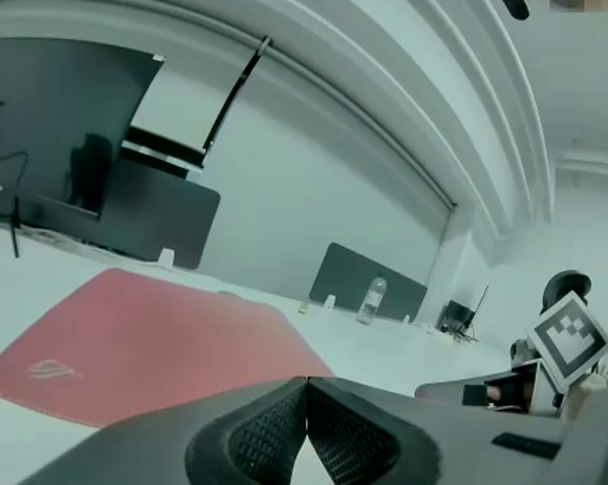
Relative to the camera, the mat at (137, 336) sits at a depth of 22 cm.
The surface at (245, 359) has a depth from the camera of 28 cm.
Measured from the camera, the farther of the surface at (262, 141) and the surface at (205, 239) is the surface at (262, 141).
